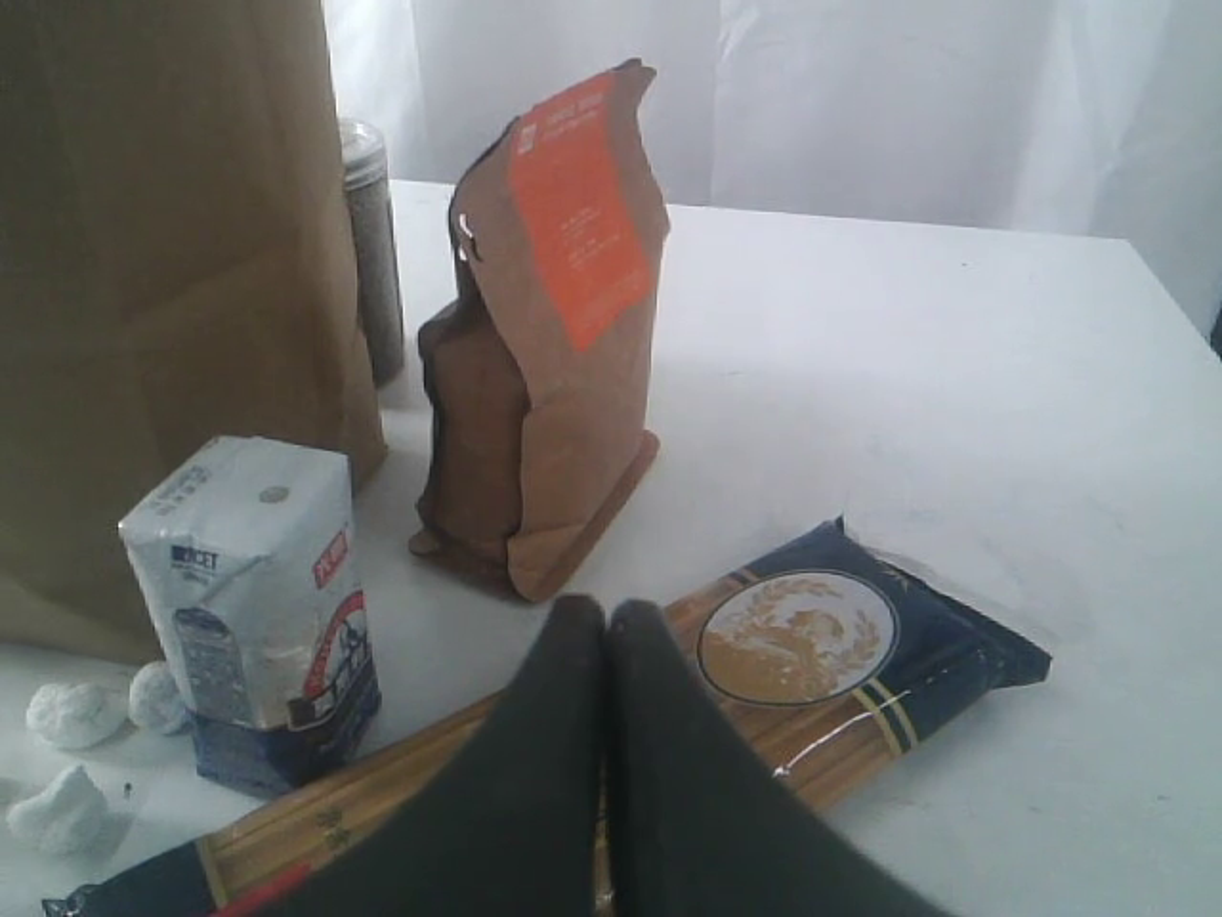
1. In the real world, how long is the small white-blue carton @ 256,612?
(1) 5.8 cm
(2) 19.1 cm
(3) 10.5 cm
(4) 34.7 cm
3
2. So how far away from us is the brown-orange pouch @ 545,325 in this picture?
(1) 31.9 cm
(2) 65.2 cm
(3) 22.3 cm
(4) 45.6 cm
1
